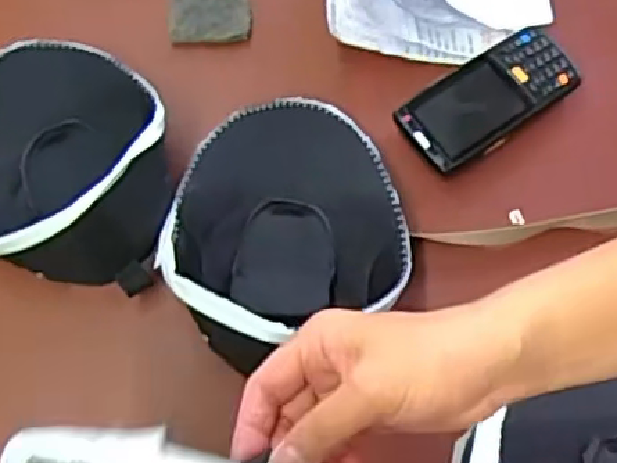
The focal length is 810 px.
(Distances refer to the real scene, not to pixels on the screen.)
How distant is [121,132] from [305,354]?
26.9 cm

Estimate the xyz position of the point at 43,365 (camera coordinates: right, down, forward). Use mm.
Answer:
(-191, 96, 578)

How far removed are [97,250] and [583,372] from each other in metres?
0.336

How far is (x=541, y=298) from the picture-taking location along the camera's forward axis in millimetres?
400

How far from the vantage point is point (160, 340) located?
22.84 inches

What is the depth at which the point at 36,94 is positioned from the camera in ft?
2.115

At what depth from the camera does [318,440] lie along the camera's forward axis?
0.387m

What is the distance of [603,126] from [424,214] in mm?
155

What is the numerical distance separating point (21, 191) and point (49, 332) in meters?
0.106

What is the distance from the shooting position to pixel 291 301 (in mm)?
583

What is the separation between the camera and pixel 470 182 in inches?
24.75

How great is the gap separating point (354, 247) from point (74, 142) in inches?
9.11

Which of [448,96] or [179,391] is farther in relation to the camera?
[448,96]

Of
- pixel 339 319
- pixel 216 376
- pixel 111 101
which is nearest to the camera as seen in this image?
pixel 339 319

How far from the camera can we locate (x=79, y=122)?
0.629 m

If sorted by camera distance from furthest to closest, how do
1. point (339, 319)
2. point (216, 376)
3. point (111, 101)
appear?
point (111, 101) → point (216, 376) → point (339, 319)

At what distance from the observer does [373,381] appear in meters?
0.380

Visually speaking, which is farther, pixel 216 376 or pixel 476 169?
pixel 476 169

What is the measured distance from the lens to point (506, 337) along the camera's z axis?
38.9cm

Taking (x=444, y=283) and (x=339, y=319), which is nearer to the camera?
(x=339, y=319)

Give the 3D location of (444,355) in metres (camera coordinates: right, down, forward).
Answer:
(0.064, 0.059, 0.387)

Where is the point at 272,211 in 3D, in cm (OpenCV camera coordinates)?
(-2.7, -1.5, 61.3)

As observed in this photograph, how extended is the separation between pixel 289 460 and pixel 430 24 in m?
0.404
